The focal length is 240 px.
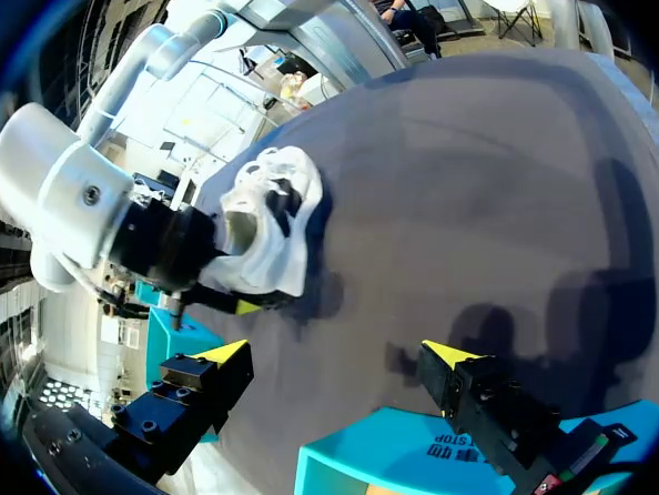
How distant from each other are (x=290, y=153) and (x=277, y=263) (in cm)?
19.0

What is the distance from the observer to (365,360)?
26.8cm

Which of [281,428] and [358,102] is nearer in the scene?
[281,428]

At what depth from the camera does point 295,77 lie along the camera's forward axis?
2.06 metres

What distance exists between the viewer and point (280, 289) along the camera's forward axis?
292 millimetres

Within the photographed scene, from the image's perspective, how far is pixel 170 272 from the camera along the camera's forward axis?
15.1 centimetres

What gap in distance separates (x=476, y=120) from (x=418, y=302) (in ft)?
0.94

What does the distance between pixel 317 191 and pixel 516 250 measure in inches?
11.36

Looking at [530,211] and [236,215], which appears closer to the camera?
[530,211]

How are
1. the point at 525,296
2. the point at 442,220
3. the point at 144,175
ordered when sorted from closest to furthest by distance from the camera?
the point at 525,296
the point at 442,220
the point at 144,175

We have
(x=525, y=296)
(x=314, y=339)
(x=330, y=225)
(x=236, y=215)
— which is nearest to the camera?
(x=525, y=296)

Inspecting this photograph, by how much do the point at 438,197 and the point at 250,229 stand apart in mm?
250

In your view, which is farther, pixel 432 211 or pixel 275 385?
pixel 275 385

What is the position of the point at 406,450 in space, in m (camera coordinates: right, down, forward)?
(0.059, 0.158, 0.124)

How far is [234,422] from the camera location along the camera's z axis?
0.38m

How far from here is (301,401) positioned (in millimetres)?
303

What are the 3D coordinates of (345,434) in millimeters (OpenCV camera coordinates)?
(13, 161, 155)

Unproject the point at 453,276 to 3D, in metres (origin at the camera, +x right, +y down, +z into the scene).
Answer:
(0.139, 0.032, 0.237)

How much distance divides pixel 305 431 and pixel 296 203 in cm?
35.0

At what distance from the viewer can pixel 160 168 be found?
3.44 metres

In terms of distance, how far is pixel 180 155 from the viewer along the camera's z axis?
12.015 ft

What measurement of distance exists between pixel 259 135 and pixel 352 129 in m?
3.01

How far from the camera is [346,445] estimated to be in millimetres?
135
